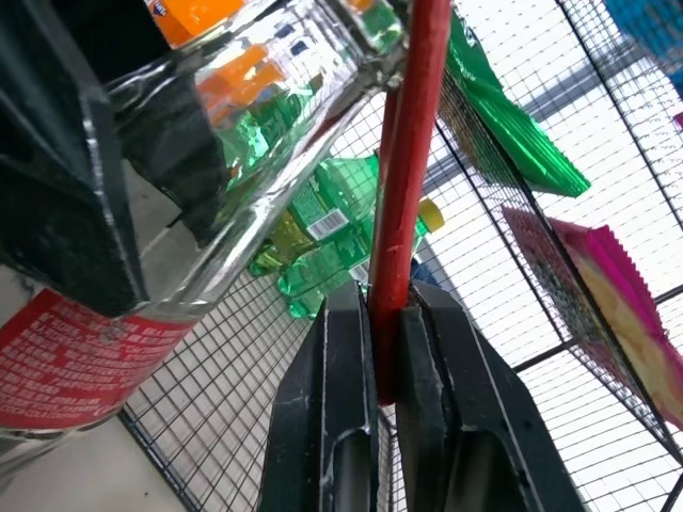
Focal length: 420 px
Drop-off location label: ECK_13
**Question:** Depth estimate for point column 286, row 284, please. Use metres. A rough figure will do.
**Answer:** 0.40 m.

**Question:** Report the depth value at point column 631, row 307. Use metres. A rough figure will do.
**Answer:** 0.22 m.

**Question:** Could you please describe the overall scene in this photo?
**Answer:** Black gripper fingers are holding a red rod in front of black wire mesh baskets or shelving. Green plastic bottles and colorful packets can be seen in and around the mesh, and a large clear container with a red label is close to the camera on the left. The view is tilted, with a pale floor at the lower left.

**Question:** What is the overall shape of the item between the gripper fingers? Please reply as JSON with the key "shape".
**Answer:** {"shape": "long, thin rod"}

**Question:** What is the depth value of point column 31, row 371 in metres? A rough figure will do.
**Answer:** 0.09 m.

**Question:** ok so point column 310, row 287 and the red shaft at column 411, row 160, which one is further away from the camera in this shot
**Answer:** Point column 310, row 287.

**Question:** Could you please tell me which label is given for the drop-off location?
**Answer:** The drop-off location label is ECK_13.

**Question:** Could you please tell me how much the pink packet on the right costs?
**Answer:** I'm sorry, but the photo doesn't show the price of the pink packet.

